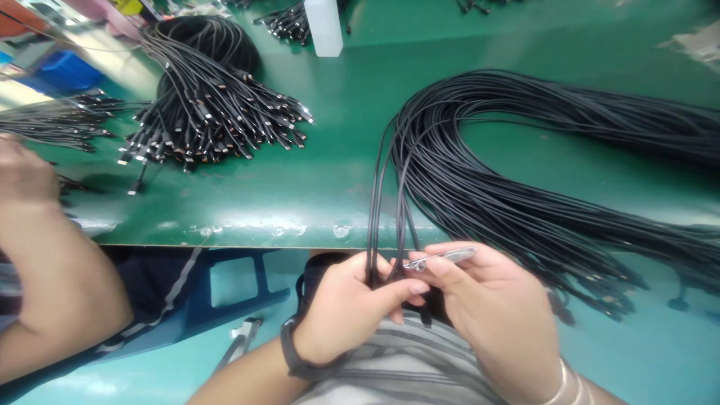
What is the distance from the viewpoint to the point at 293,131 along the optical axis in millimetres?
296

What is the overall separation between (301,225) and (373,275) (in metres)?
0.124

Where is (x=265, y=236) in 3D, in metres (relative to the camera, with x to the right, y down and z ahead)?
(-0.115, 0.062, 0.234)

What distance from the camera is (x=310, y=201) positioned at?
250mm

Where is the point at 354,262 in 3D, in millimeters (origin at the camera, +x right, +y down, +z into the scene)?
(2, 73, 158)

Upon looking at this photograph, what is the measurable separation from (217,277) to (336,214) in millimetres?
1184

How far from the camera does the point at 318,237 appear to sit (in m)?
0.225

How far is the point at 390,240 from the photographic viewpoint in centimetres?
21.6

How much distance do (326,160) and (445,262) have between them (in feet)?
0.785

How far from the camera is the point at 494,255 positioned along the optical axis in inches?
5.33

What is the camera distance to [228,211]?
25.3 centimetres

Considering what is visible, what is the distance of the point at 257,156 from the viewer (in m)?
0.294

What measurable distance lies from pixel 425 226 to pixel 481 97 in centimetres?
29.4

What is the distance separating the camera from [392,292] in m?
0.142

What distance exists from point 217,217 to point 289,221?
0.108m

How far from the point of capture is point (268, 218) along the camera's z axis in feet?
0.798

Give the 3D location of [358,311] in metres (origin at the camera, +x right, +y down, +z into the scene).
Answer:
(0.004, 0.111, 0.135)

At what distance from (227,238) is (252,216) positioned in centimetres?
4.8
